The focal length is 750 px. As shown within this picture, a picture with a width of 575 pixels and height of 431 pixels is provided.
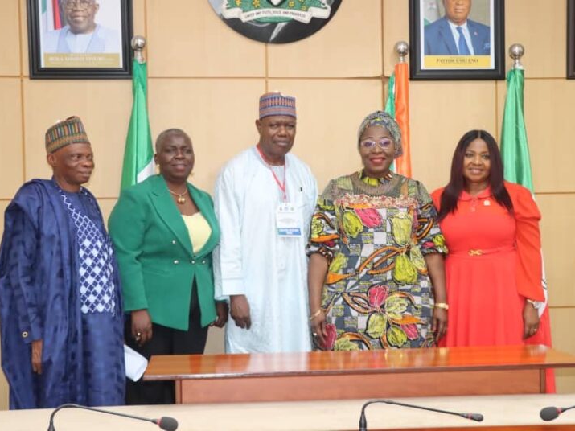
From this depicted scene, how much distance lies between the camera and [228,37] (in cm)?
470

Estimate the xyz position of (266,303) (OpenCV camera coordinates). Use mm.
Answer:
(-103, 433, 3706)

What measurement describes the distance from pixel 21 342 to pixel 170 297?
70 cm

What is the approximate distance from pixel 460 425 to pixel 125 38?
3343mm

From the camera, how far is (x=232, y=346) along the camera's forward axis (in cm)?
377

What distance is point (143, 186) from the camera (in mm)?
3581

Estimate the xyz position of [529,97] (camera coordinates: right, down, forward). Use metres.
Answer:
(1.58, -0.77, 4.90)

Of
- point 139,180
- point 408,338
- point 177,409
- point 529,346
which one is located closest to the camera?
point 177,409

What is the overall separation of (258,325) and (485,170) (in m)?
1.36

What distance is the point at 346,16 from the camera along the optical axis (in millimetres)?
4764

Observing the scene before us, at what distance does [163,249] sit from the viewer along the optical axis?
3540 millimetres

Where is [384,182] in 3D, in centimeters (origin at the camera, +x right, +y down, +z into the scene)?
(46, -16, 359)

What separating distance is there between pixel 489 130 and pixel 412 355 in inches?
103

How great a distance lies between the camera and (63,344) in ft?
10.2

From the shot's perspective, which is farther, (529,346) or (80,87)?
(80,87)

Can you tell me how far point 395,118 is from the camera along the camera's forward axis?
15.1 feet

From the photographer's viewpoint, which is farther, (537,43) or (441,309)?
(537,43)

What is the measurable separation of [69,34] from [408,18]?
2.10m

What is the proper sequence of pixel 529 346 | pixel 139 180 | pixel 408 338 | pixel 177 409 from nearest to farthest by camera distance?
1. pixel 177 409
2. pixel 529 346
3. pixel 408 338
4. pixel 139 180

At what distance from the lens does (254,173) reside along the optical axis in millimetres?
3757

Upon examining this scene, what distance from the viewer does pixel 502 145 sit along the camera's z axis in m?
4.62

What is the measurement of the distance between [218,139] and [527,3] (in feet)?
7.20

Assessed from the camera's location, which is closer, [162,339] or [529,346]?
[529,346]
